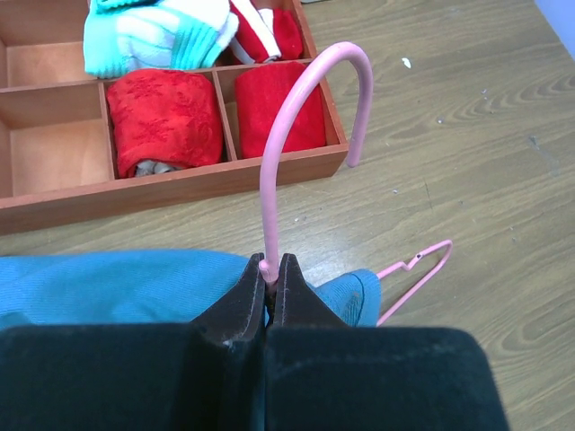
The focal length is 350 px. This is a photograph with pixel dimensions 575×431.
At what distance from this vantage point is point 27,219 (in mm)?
245

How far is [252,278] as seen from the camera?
11.3cm

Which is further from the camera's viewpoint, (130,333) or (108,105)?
(108,105)

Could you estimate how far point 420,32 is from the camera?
0.398m

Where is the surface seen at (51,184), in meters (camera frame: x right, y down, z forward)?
(-0.187, -0.026, 0.274)

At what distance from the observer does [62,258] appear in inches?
9.27

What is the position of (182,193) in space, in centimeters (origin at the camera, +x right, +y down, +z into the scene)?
(-8.3, -1.8, 27.2)

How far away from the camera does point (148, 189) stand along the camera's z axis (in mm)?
250

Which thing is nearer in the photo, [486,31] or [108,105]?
[108,105]

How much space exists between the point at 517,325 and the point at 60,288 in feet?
1.181

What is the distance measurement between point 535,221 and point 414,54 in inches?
8.49

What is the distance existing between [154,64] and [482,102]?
33.4 cm

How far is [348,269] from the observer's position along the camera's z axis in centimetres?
29.6

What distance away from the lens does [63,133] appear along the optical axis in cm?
28.8

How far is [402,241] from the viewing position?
1.026 feet

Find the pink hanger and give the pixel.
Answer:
(282, 119)

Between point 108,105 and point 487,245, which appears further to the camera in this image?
point 487,245
